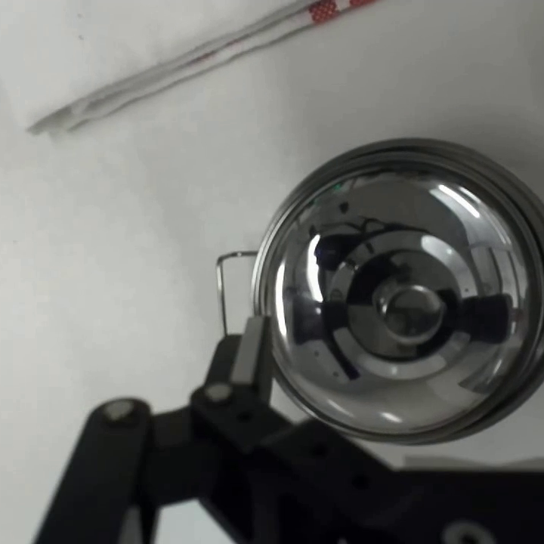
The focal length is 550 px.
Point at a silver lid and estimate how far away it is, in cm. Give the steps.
Position in the image: (390, 394)
Endpoints: (404, 139), (420, 443)
Apparent size = √((420 − 404)² + (443 − 139)²) = 304 px
Real size ≈ 9.6 cm
Distance = focal length × real size ÷ apparent size = 550 × 9.6 ÷ 304 = 17.4 cm
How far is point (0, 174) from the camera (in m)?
0.22
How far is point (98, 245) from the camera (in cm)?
22.3
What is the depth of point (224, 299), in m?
0.22
